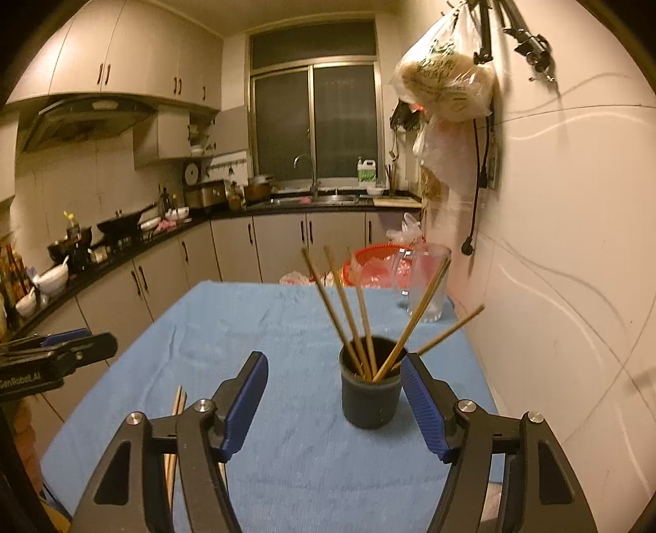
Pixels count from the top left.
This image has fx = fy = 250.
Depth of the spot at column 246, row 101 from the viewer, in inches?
64.6 in
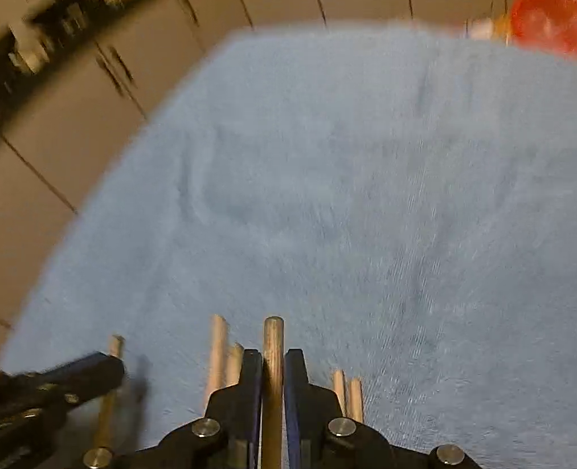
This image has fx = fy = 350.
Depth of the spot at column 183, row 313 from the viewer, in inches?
8.1 in
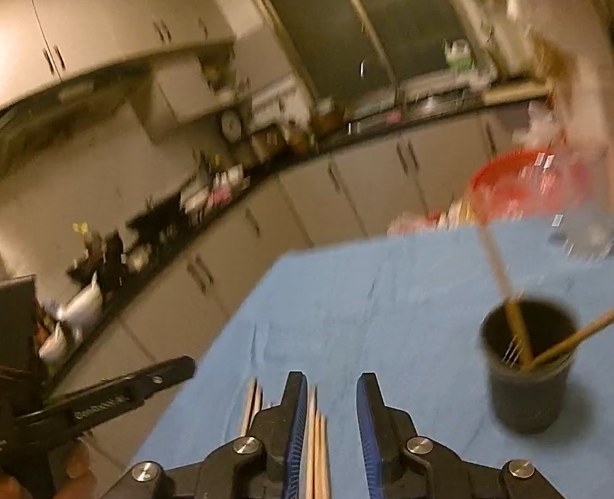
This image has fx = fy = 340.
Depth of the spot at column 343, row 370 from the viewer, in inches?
15.3 in
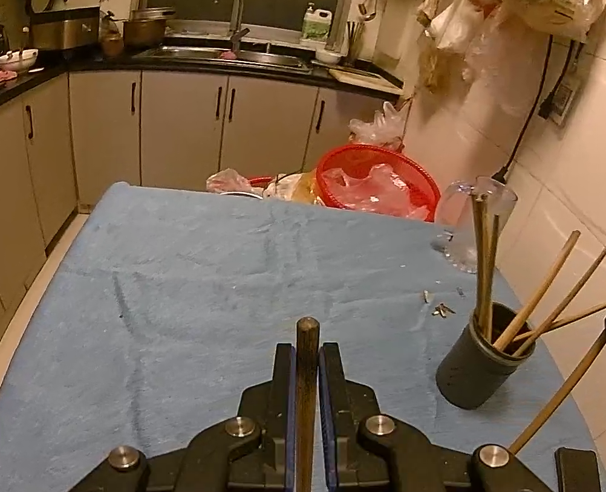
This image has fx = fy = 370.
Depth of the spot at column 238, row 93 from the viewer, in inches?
54.8 in
